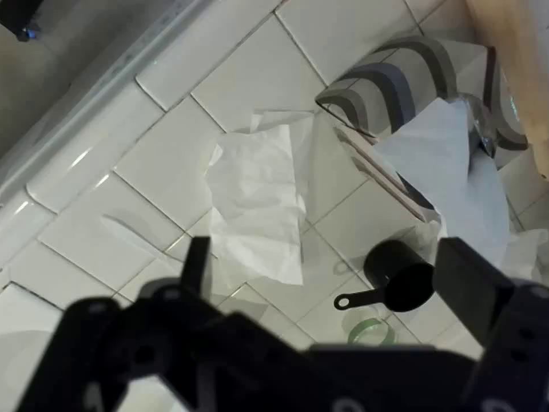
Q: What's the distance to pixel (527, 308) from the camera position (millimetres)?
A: 113 mm
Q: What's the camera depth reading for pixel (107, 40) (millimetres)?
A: 1183 mm
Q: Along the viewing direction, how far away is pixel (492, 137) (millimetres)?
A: 364 mm
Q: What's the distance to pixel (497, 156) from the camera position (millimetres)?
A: 381 mm
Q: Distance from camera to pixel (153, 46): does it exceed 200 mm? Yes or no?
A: yes
